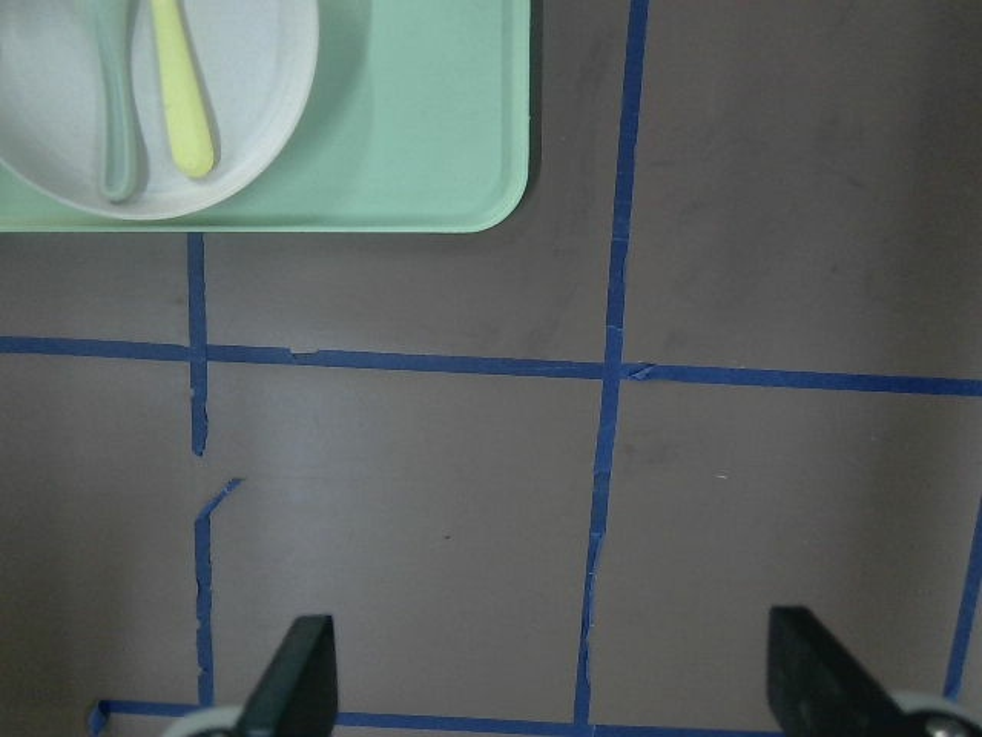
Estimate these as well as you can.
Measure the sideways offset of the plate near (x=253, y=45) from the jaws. 0.14 meters to the left
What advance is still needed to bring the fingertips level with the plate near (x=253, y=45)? 0.25 meters
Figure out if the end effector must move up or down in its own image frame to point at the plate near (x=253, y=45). up
